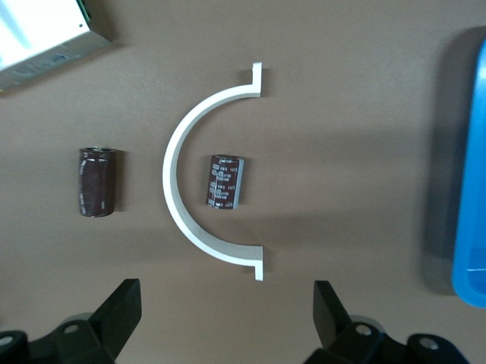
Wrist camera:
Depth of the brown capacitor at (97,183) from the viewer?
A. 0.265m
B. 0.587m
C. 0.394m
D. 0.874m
A. 0.265m
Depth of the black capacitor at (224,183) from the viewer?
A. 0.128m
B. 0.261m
B. 0.261m
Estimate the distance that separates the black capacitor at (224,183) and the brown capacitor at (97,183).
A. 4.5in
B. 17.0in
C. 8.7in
A. 4.5in
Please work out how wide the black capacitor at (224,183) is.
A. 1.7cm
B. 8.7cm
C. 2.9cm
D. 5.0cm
C. 2.9cm
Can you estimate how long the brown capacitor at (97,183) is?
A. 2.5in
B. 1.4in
A. 2.5in
